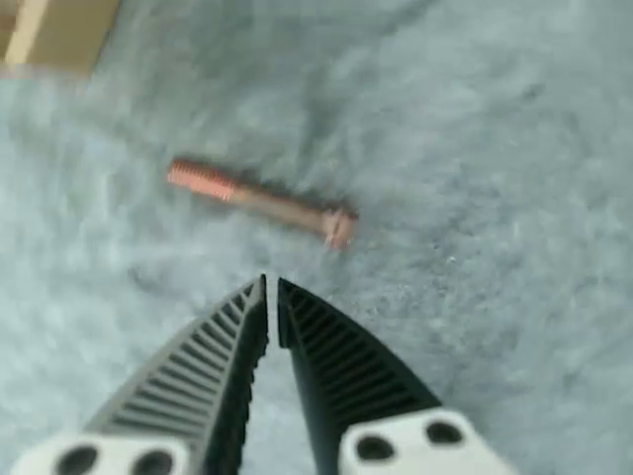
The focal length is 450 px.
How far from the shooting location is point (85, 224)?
0.587 ft

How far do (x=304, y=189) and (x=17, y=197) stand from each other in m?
0.115

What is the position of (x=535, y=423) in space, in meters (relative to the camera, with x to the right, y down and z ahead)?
(0.092, 0.076, 0.187)

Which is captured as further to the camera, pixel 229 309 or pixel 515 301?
pixel 515 301

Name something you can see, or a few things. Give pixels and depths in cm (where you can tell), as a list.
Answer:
- box (45, 30)
- copper bolt (262, 201): 16.7 cm

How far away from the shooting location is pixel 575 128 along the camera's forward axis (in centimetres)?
15.0

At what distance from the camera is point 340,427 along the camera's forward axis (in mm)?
82

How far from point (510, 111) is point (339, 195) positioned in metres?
0.064

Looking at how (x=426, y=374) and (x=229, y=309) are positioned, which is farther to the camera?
(x=426, y=374)

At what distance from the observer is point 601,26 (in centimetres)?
14.0

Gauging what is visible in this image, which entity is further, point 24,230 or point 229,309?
point 24,230

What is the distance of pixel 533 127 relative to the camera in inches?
5.94

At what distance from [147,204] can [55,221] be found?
0.131 ft

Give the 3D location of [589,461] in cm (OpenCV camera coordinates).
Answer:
(11.8, 9.5, 19.1)

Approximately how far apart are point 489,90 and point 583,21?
3.4cm

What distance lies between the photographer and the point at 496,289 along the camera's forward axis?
0.170 metres

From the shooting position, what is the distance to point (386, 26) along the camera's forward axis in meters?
0.145

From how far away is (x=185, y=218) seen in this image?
174 millimetres
